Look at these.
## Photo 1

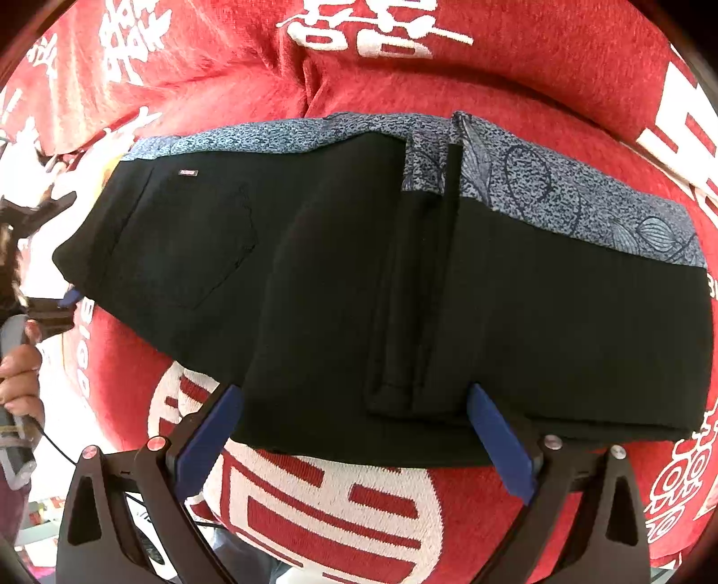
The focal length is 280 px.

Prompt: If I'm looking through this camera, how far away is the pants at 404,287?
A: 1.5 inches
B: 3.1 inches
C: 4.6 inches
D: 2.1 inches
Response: C: 4.6 inches

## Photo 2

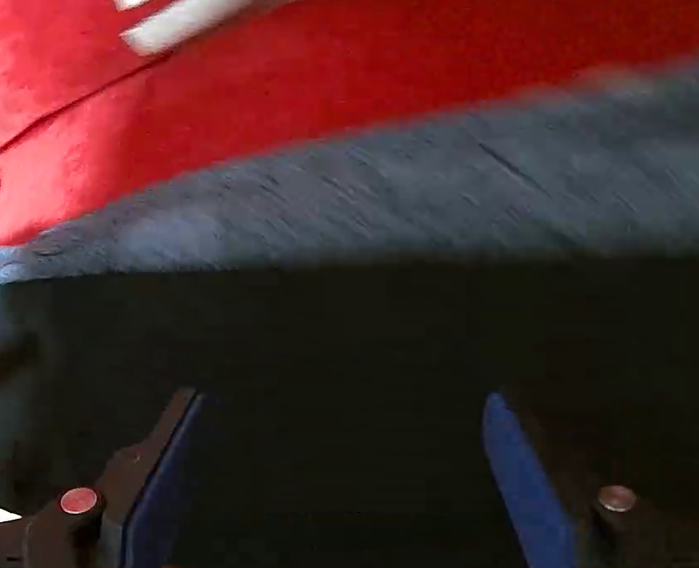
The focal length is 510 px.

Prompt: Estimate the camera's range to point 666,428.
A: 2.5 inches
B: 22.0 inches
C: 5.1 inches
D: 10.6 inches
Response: C: 5.1 inches

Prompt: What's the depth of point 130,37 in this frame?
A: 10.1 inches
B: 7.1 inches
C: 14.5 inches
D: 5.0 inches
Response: A: 10.1 inches

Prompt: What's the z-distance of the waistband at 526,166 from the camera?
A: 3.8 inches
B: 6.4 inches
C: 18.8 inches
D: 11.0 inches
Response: B: 6.4 inches

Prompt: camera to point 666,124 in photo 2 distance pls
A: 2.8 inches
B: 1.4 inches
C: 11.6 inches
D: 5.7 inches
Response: D: 5.7 inches

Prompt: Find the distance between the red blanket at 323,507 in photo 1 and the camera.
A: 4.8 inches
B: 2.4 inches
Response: A: 4.8 inches

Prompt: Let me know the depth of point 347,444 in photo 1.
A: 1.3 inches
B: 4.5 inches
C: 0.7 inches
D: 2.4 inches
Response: B: 4.5 inches

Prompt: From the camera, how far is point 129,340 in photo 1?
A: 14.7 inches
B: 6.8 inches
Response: B: 6.8 inches

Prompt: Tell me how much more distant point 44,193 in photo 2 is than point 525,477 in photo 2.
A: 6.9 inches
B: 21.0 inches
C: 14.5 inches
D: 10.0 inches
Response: D: 10.0 inches

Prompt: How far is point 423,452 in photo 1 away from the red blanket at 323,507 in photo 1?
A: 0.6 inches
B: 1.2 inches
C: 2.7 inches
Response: C: 2.7 inches

